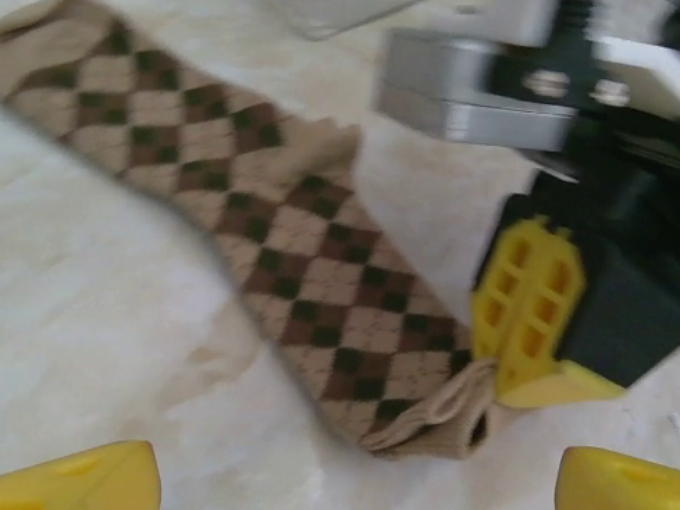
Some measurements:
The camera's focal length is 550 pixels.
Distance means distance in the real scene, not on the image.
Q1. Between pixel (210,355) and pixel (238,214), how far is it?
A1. about 65 mm

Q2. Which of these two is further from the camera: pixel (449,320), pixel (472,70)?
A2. pixel (449,320)

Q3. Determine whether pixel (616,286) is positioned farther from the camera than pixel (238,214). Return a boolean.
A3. false

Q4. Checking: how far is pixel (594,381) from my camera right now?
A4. about 164 mm

